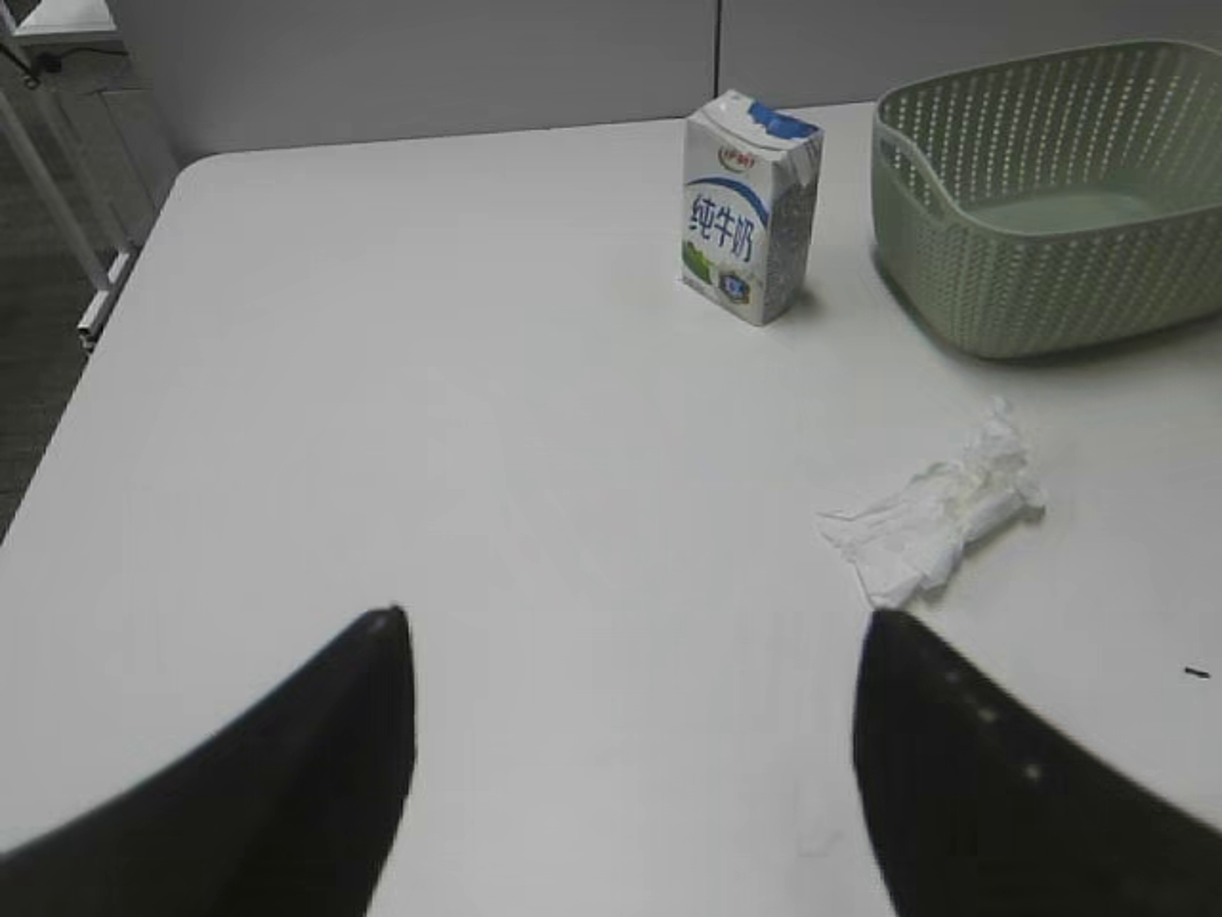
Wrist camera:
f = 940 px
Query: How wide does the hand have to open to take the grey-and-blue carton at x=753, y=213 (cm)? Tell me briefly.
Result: 6.7 cm, roughly.
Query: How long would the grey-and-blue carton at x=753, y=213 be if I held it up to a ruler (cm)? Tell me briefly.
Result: Maybe 10.7 cm.
